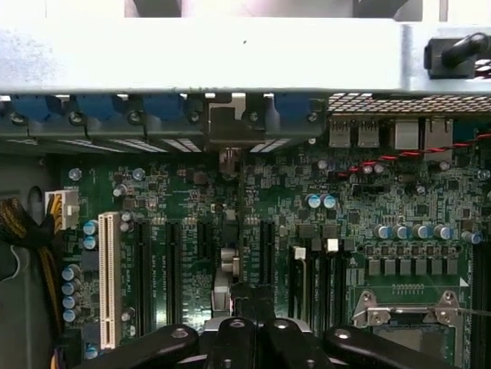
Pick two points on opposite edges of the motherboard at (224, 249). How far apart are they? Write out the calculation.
Actual size ≈ 27.4 cm
Edge pixels: (63, 246), (472, 255)
Apparent size = √((472 − 63)² + (255 − 246)²) = 409 px
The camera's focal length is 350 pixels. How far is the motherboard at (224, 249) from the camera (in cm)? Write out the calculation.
Depth = focal length × actual size / apparent size = 350 × 27.4 / 409 = 23.4 cm
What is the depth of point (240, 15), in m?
0.242
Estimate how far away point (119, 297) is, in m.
0.227
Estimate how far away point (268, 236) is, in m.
0.224
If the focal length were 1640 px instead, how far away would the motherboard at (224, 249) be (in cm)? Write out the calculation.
Depth = focal length × actual size / apparent size = 1640 × 27.4 / 409 = 109.9 cm
